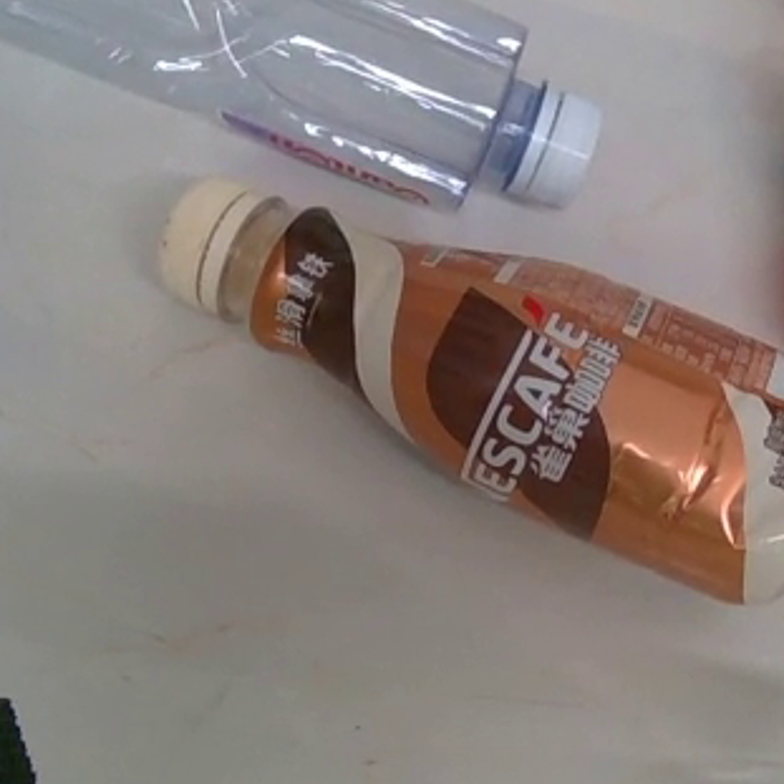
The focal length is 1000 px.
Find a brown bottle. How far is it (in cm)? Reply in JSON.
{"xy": [596, 407], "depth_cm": 20.8}
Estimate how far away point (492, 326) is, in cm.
21.4
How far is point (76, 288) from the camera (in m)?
0.24
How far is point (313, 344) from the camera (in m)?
0.23
